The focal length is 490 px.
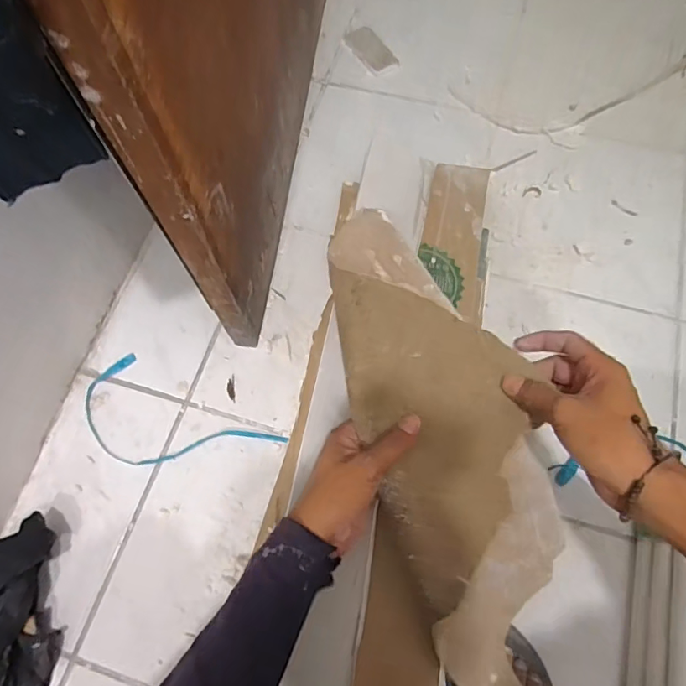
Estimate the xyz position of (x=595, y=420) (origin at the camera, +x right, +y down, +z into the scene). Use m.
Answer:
(0.169, 0.052, 0.327)

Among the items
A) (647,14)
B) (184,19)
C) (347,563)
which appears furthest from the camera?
(647,14)

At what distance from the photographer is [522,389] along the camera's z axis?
15.11 inches

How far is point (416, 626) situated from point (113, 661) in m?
0.34

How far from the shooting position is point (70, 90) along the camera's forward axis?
0.960 ft

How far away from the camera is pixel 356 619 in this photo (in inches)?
18.72

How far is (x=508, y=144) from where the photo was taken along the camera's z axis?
0.80m

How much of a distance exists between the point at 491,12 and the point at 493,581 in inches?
39.12

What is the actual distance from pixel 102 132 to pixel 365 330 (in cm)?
23.5

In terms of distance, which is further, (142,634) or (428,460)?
(142,634)

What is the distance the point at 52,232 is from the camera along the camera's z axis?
24.02 inches

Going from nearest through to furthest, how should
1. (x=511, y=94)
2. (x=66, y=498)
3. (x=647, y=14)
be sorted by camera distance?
(x=66, y=498) → (x=511, y=94) → (x=647, y=14)

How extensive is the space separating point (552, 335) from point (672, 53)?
81.5 centimetres

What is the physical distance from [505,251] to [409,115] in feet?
0.97

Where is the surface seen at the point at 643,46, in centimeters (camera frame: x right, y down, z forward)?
(54.8, -54.0, 89.2)

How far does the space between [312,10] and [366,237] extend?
52.1 centimetres

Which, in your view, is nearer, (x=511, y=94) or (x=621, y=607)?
(x=621, y=607)

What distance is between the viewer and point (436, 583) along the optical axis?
0.41m

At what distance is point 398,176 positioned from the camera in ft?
2.20

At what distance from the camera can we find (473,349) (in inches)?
16.05

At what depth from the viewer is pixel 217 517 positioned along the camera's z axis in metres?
0.59

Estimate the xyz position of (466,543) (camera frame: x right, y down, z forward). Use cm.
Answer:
(10.3, 16.7, 40.6)

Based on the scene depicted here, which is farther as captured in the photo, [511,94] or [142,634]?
[511,94]
